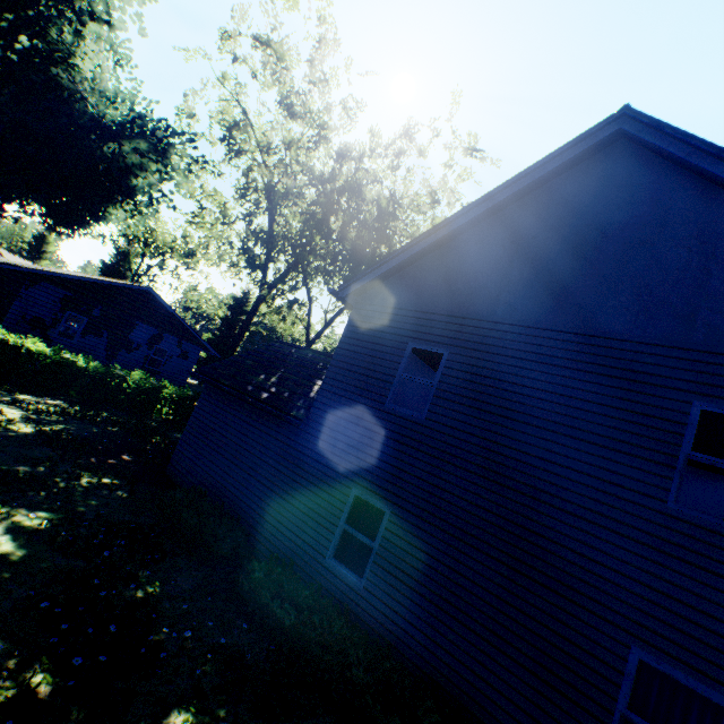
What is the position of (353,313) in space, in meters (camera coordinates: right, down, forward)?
(-0.23, -1.29, 9.74)

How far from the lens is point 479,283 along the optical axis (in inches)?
314

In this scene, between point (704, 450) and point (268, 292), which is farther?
point (268, 292)

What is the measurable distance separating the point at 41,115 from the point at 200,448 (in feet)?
82.3

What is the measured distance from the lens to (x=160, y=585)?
21.0ft

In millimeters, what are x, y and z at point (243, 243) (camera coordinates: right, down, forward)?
(-8970, -8970, 27469)

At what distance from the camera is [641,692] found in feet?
16.0

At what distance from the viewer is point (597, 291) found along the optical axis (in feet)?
21.6

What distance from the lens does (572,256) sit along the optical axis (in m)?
7.07

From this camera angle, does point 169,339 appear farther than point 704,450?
Yes

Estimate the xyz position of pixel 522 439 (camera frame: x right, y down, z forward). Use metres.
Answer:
(2.85, 1.38, 6.44)

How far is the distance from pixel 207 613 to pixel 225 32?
32.5m

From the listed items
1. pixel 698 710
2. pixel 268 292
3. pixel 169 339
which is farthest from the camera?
pixel 268 292

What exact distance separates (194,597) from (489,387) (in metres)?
6.63

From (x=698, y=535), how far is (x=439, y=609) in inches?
156

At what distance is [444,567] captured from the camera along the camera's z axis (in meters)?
6.41

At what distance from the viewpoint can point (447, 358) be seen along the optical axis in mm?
7781

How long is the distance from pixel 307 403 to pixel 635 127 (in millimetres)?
9124

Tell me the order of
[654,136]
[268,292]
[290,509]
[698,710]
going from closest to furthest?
[698,710]
[654,136]
[290,509]
[268,292]

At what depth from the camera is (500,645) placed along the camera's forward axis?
5.60 metres

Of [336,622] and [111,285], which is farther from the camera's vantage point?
[111,285]

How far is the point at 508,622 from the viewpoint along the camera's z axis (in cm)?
564

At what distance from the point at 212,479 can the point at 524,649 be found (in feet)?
28.1
